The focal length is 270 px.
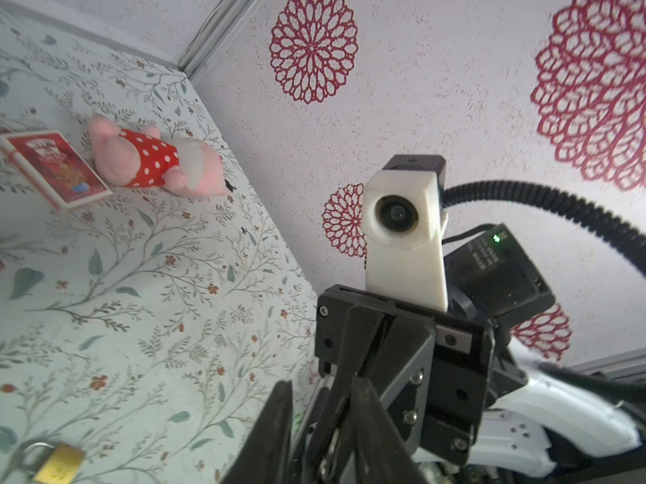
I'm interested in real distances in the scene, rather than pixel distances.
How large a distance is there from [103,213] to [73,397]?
0.665 feet

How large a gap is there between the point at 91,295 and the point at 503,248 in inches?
15.87

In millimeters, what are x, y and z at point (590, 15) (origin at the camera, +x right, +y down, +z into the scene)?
(433, -341, 437)

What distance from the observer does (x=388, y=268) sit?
15.9 cm

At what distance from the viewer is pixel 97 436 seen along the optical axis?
256 mm

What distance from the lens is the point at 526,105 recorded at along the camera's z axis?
49.6cm

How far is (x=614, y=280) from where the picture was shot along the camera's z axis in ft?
1.736

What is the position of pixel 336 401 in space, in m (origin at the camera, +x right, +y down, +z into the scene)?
(0.006, 0.062, 0.112)

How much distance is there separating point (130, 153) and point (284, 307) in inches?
13.91

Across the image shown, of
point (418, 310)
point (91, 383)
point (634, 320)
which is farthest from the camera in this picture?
point (634, 320)

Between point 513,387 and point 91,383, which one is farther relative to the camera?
point 91,383

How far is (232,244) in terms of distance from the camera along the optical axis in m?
0.516

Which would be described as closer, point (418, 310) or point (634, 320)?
point (418, 310)

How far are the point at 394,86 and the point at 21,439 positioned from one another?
0.687 metres

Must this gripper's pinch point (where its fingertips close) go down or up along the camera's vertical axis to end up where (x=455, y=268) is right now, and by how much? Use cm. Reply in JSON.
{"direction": "up", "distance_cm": 3.1}

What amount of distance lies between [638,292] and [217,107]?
3.252 feet

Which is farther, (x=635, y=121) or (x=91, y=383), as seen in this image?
(x=635, y=121)

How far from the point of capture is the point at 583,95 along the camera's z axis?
466 mm

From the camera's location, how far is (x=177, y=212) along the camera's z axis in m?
0.444

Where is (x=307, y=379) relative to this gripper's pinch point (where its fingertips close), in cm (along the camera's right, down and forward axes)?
(-2.8, 19.5, 42.3)

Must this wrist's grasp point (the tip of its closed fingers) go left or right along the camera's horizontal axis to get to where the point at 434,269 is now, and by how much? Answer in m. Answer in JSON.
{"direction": "right", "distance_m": 0.060}

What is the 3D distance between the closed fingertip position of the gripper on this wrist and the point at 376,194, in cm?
8.5

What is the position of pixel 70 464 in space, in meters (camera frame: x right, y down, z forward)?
(-0.211, 0.176, 0.227)

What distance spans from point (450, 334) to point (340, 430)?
0.082 m

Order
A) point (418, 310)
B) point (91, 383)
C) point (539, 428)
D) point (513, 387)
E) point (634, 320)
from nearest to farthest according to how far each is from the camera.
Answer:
point (418, 310)
point (513, 387)
point (91, 383)
point (539, 428)
point (634, 320)

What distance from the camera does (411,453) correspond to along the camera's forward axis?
5.56 inches

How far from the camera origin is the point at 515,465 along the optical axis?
346 millimetres
